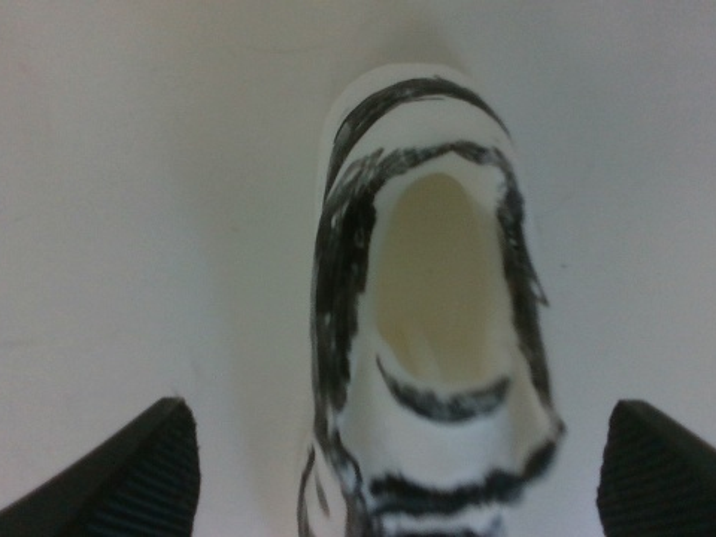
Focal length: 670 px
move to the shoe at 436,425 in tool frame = Right: 7 millimetres, up: 6 millimetres, forward: 0 millimetres
